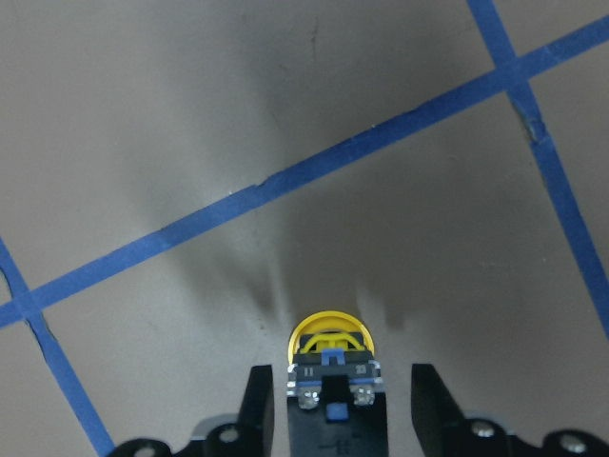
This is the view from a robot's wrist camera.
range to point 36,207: 20 cm
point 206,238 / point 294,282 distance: 4 cm
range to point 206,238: 20 cm
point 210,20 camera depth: 19 cm
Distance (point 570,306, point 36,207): 25 cm
